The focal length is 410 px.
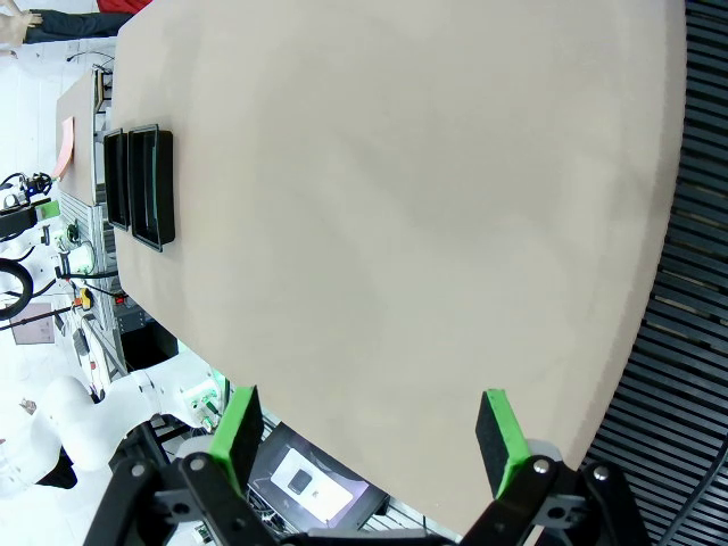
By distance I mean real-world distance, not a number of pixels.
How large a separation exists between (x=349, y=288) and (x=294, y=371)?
0.475ft

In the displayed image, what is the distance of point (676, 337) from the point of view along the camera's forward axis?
0.584 feet

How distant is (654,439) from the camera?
0.191 metres

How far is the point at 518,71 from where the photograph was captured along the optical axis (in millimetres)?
223

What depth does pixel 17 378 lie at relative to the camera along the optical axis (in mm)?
2168

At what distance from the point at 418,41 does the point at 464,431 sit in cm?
30.9

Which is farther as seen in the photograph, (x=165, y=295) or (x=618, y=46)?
(x=165, y=295)

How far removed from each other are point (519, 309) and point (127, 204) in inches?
28.06

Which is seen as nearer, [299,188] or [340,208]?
[340,208]

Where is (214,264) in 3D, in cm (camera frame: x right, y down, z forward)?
(-19.5, -2.6, 51.0)

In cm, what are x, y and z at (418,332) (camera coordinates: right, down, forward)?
(4.4, 3.9, 32.5)

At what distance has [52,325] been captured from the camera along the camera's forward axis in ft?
7.460

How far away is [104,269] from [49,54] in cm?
225.8

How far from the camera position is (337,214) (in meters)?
0.353

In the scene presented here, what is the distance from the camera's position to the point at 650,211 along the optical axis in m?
0.192

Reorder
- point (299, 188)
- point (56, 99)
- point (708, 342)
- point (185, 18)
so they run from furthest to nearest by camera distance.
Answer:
point (56, 99) → point (185, 18) → point (299, 188) → point (708, 342)

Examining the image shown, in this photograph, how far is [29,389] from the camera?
2243 mm
